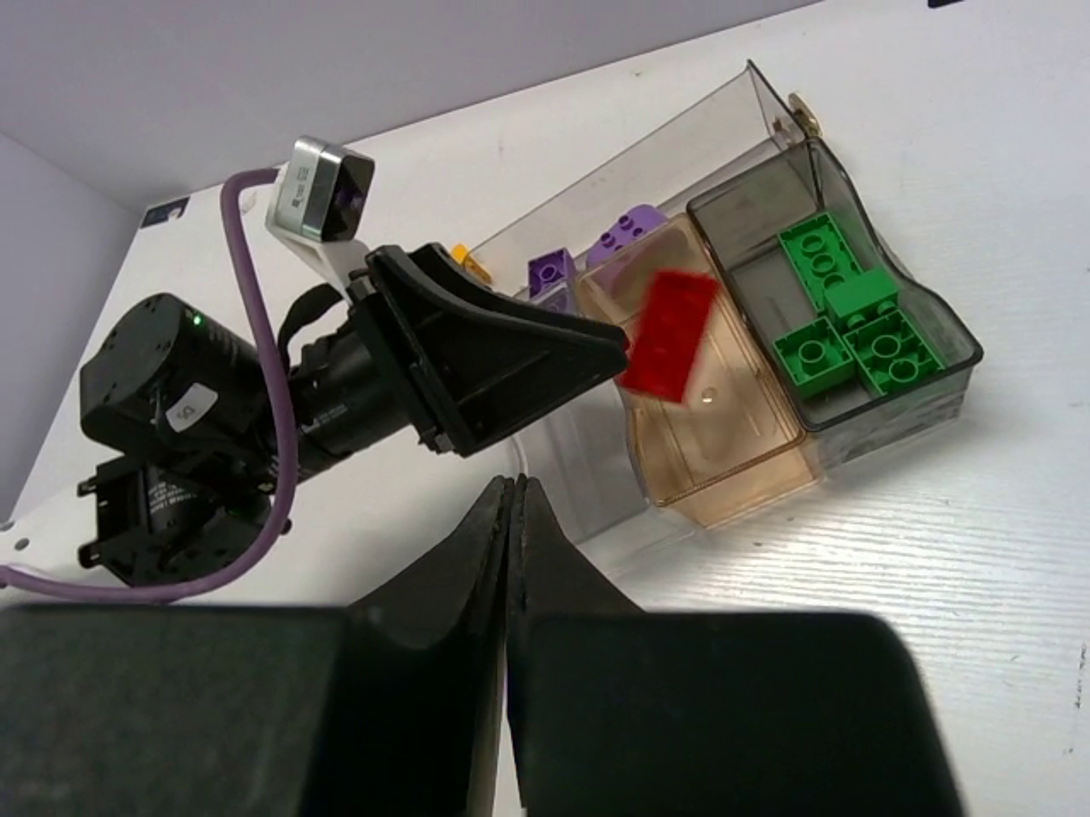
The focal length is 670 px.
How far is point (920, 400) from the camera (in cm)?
29.8
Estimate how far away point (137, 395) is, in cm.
27.9
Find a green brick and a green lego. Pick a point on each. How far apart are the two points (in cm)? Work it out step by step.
Green brick: at (860, 298), depth ≈ 34.5 cm
Green lego: at (820, 365), depth ≈ 35.5 cm
Difference in the image plane ≈ 3.8 cm
Depth difference = 35.5 - 34.5 = 1.0 cm
Distance = √(difference in the image plane² + depth difference²) = √(3.8² + 1.0²) = 3.9 cm
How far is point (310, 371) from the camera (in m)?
0.33
